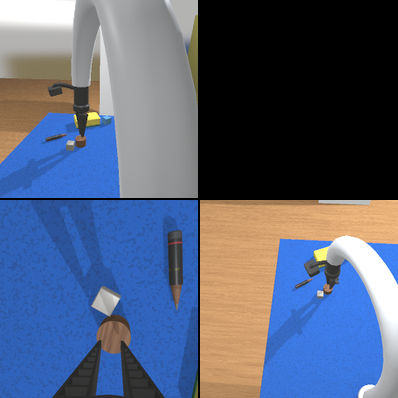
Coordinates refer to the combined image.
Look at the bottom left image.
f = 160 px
Seen from the camera, the spot at pixel column 45, row 238 lies at a depth of 21.0 centimetres.
Seen from the camera, the marker @ column 175, row 263 lies at a depth of 17.5 centimetres.
Seen from the camera, the cube @ column 106, row 300 lies at a depth of 18.4 centimetres.
Seen from the camera, the cylinder @ column 113, row 334 lies at a depth of 18.5 centimetres.
